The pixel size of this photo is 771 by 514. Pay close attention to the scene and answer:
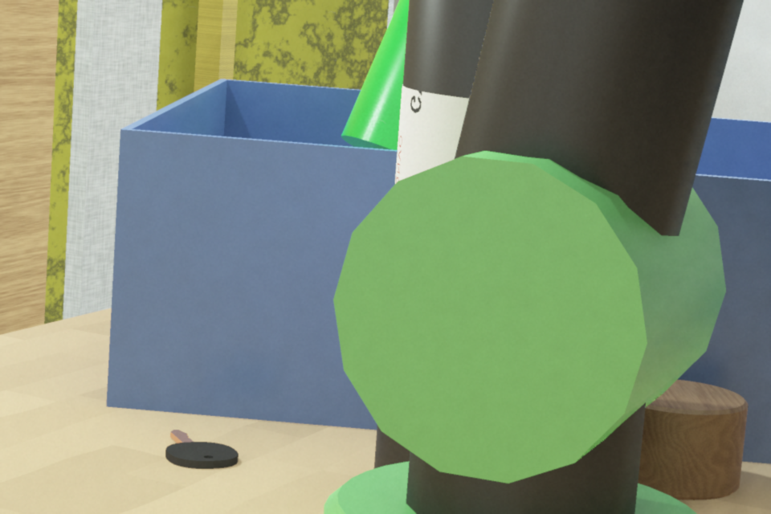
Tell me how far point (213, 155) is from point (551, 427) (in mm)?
306

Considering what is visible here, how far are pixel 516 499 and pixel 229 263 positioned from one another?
280 mm

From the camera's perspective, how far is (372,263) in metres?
0.561

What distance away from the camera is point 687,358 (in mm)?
602

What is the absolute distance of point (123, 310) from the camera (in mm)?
827

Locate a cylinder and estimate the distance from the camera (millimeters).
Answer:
(694, 442), 752 millimeters

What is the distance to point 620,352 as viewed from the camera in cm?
53.6

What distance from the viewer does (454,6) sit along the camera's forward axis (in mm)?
672

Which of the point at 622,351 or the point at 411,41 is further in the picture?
the point at 411,41

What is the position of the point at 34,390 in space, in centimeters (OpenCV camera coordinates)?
(-15.4, 5.9, 85.3)

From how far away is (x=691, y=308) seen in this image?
582 millimetres

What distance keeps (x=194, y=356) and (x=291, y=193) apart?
0.270 feet

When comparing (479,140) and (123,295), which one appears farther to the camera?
(123,295)

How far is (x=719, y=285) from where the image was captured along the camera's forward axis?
61.8 centimetres

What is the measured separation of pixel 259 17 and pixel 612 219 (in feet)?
10.842

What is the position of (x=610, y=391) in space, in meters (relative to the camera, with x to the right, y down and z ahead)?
(0.063, 0.037, 0.538)

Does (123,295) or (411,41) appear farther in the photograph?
(123,295)

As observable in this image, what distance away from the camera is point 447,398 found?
55.7 centimetres
